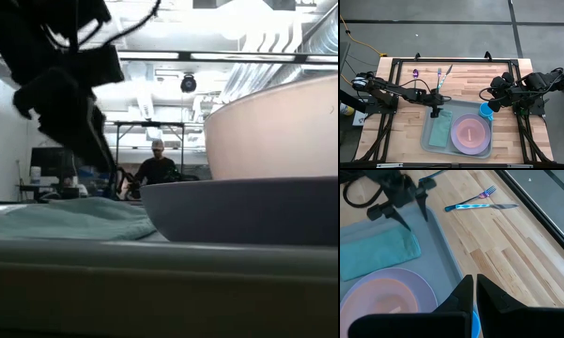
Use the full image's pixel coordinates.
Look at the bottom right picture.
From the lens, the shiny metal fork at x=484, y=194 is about 55 cm away.
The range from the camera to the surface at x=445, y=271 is 45 cm.
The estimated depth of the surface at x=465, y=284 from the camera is 8 cm.
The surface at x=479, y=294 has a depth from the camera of 8 cm.
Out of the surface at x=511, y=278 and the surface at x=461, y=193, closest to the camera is the surface at x=511, y=278.
